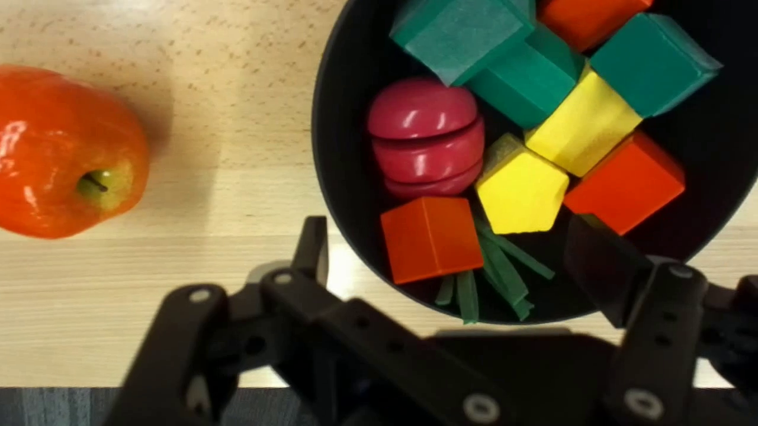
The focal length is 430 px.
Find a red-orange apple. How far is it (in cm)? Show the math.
Position in the image: (65, 153)
Edges: (75, 82), (75, 234)
Size in the image = 234 - 82 = 152 px
True size ≈ 6.9 cm
Distance from the camera = focal length × true size / size in the image = 430 × 6.9 / 152 = 19.5 cm
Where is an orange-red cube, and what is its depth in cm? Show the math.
Position in the image: (433, 240)
Edges: (386, 246), (474, 227)
Size in the image = √((474 - 386)² + (246 - 227)²) = 90 px
True size ≈ 4.1 cm
Distance from the camera = focal length × true size / size in the image = 430 × 4.1 / 90 = 19.6 cm
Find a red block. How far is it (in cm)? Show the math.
Position in the image: (628, 184)
Edges: (600, 162), (650, 216)
Size in the image = √((650 - 600)² + (216 - 162)²) = 74 px
True size ≈ 3.2 cm
Distance from the camera = focal length × true size / size in the image = 430 × 3.2 / 74 = 18.6 cm
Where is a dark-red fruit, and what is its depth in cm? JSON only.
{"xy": [426, 131], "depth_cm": 18.3}
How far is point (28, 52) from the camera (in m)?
0.230
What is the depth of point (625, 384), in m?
0.070
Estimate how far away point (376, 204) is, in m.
0.211
